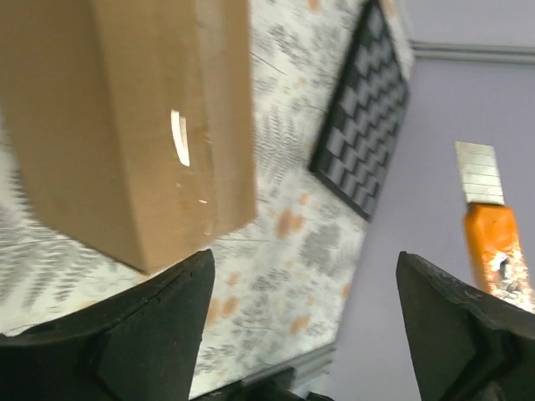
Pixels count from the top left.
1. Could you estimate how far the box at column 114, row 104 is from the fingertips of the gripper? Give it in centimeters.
10.5 cm.
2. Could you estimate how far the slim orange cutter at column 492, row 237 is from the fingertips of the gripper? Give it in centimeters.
8.7 cm.
